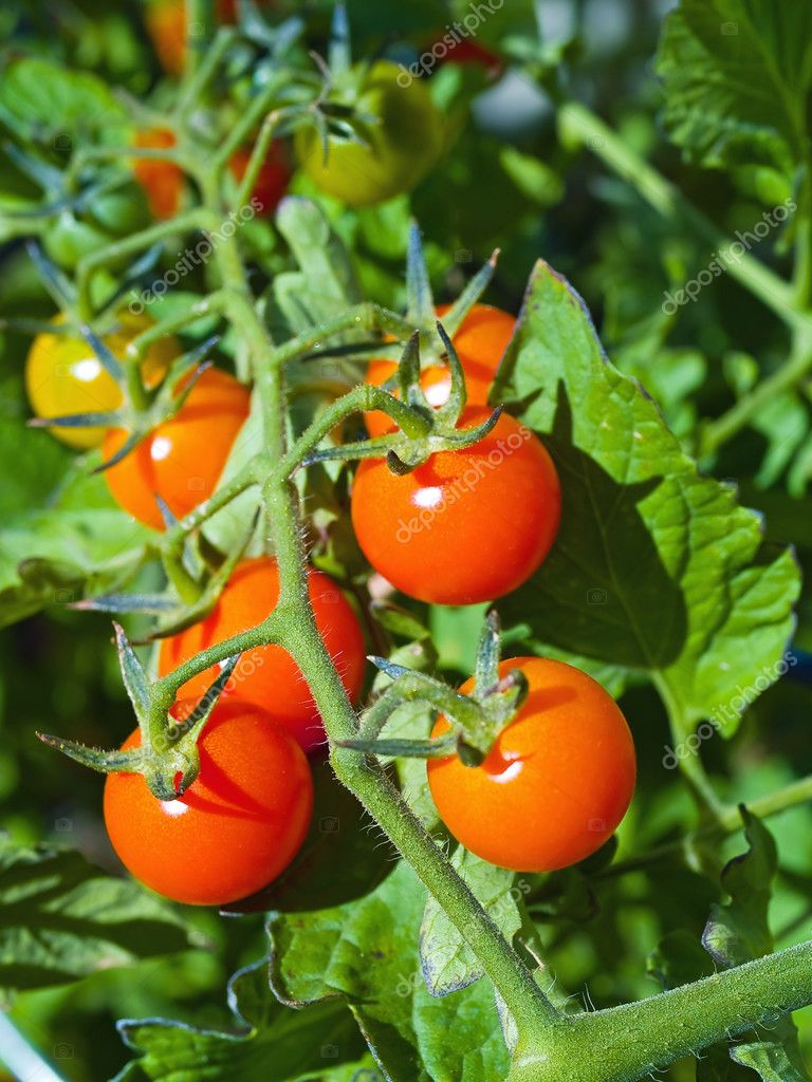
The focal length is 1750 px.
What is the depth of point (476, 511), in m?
0.246
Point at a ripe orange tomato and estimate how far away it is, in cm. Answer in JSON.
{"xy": [542, 775], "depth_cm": 23.2}
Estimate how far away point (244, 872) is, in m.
0.246
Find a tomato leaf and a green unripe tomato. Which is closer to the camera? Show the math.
Tomato leaf: at (640, 532), depth ~ 27.3 cm
Green unripe tomato: at (387, 142), depth ~ 31.5 cm
Comparison: 27.3 < 31.5
Closer: tomato leaf
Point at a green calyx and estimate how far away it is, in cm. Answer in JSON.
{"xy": [411, 416], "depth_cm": 24.3}
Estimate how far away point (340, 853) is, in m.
0.268
